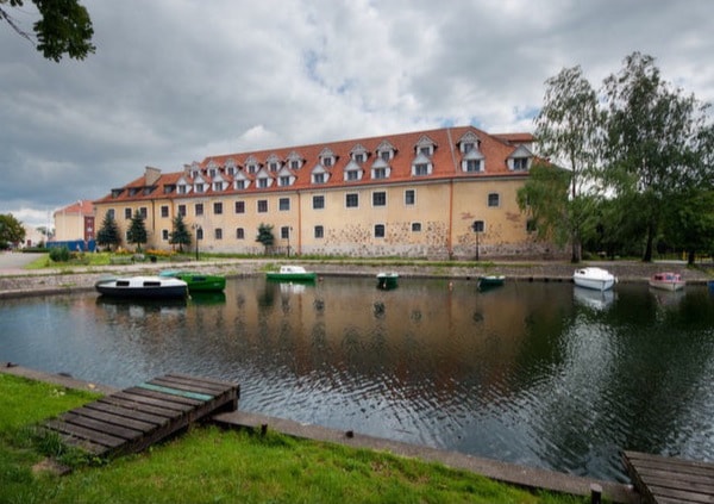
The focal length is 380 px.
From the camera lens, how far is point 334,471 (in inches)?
170

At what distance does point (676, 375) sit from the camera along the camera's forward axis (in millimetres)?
9531

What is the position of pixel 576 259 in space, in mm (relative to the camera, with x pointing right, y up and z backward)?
(19178, -624, -32812)

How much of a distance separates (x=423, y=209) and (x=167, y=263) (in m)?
25.0

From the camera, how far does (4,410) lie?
541 cm

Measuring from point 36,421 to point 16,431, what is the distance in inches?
16.9

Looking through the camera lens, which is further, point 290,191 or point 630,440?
point 290,191

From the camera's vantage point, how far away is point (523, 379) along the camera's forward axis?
9289 mm

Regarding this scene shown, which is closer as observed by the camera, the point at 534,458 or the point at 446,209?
the point at 534,458

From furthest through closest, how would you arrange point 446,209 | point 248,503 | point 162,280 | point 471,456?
point 446,209 → point 162,280 → point 471,456 → point 248,503

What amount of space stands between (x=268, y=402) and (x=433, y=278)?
24860 millimetres

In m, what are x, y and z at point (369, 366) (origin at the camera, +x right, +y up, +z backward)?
(0.34, -3.12, -10.25)

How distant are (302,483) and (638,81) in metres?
40.8

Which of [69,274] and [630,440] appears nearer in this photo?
[630,440]

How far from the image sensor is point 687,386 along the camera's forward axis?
883 centimetres

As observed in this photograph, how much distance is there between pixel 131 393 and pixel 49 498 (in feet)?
8.85

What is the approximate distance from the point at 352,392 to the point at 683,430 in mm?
6305

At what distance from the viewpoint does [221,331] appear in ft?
46.1

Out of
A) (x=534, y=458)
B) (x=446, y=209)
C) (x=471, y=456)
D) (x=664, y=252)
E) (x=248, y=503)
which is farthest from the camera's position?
(x=664, y=252)

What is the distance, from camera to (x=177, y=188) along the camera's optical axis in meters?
51.2

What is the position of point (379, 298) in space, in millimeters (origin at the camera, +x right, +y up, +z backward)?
(1282, -2703, -21875)

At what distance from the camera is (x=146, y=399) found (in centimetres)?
561

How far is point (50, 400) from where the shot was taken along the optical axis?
613cm
